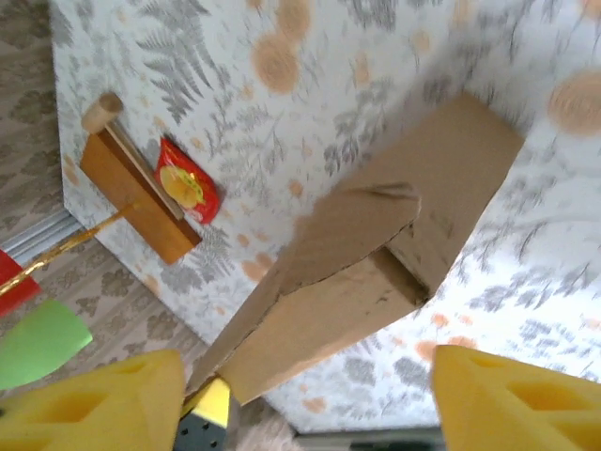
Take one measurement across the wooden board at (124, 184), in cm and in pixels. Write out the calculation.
Actual size ≈ 20.7 cm
Edges: (87, 142), (184, 253)
Size in pixels = √((184 − 87)² + (253 − 142)²) = 147 px
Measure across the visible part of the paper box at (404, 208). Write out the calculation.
Actual size ≈ 23.9 cm
Edges: (270, 388), (482, 104)
Size in pixels = √((482 − 270)² + (388 − 104)²) = 354 px
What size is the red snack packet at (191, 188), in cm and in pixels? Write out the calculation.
Actual size ≈ 9.6 cm
Edges: (159, 158), (217, 211)
Size in pixels = √((217 − 159)² + (211 − 158)²) = 79 px
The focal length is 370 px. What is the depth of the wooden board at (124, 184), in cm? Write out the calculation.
Depth = focal length × actual size / size in pixels = 370 × 20.7 / 147 = 52.1 cm
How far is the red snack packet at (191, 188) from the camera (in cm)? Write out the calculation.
Depth = focal length × actual size / size in pixels = 370 × 9.6 / 79 = 45.0 cm
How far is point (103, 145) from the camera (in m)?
0.49
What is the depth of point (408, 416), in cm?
51.9
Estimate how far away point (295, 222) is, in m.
0.41
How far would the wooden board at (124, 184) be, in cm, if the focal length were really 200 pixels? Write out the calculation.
Depth = focal length × actual size / size in pixels = 200 × 20.7 / 147 = 28.2 cm
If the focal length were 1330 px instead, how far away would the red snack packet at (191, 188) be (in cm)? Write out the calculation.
Depth = focal length × actual size / size in pixels = 1330 × 9.6 / 79 = 161.6 cm
